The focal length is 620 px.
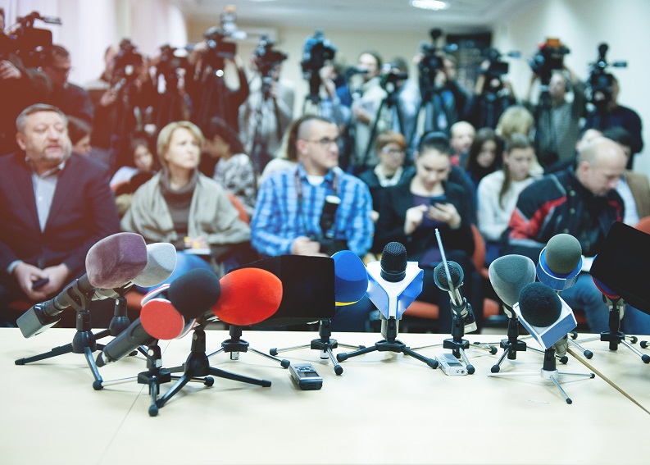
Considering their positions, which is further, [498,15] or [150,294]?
[498,15]

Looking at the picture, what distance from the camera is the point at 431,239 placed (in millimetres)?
3451

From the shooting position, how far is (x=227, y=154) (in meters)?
4.02

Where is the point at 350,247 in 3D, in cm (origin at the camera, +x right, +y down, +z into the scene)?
(14, 8, 337)

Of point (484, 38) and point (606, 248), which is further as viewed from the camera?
point (484, 38)

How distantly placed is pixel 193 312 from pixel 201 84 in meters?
3.01

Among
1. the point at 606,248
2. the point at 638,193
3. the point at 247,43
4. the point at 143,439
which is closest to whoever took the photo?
the point at 143,439

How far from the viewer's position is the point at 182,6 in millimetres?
5906

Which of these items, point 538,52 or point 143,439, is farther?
point 538,52

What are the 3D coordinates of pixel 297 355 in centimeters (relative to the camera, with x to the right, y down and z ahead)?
(-8, 37, 189)

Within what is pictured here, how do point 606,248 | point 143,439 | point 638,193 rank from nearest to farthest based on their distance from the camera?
1. point 143,439
2. point 606,248
3. point 638,193

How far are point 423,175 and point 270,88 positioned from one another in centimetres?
127

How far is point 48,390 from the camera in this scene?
152cm

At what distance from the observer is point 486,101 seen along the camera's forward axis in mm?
4441

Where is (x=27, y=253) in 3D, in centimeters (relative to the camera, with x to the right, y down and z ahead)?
(-165, 12, 346)

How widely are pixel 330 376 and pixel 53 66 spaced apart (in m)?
2.99

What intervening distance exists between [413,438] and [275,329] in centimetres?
203

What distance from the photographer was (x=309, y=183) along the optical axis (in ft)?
11.6

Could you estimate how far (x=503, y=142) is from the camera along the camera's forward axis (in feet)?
13.7

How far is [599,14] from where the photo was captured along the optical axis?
16.9ft

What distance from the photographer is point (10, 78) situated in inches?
141

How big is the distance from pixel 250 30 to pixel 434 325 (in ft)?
15.1

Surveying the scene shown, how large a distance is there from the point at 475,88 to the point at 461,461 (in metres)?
3.85
